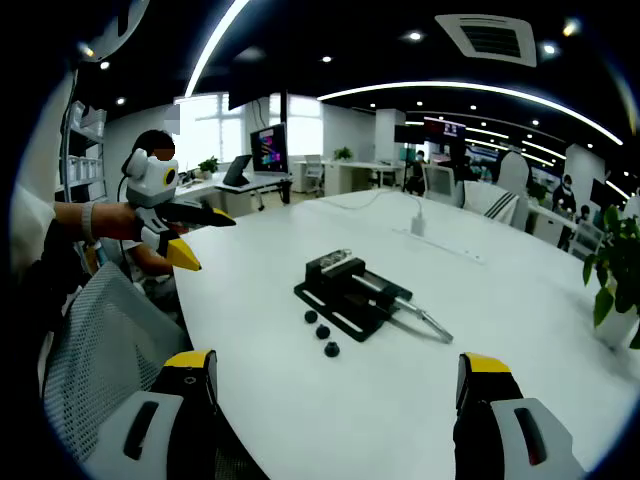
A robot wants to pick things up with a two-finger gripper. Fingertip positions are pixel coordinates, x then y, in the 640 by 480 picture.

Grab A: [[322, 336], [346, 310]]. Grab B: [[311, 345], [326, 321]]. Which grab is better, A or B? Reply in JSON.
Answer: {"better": "B", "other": "finger_hits_object"}

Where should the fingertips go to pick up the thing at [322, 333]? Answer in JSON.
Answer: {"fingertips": [[308, 334], [337, 334]]}

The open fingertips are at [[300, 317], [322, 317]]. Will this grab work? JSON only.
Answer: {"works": true}

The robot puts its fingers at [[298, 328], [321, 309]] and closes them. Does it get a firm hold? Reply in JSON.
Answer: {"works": false, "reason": "blocked"}

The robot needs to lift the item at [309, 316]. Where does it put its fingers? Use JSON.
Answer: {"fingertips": [[298, 316], [325, 321]]}

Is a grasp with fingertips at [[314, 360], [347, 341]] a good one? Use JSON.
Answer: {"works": true}

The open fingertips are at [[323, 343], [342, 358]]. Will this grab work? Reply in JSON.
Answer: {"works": true}

